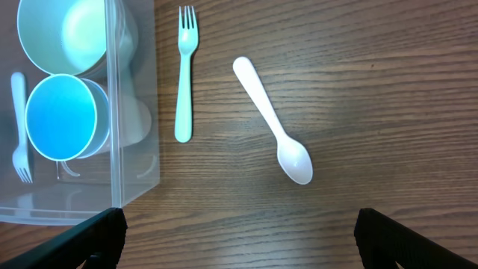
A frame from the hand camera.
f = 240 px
What's the approach-axis offset to the container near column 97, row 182 from the fingertips?
Answer:
197 millimetres
how much left or right till im lined up with the container
Answer:
left 191 millimetres
In 3D, how far are the fingertips from the white spoon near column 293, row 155?
Answer:
183 millimetres
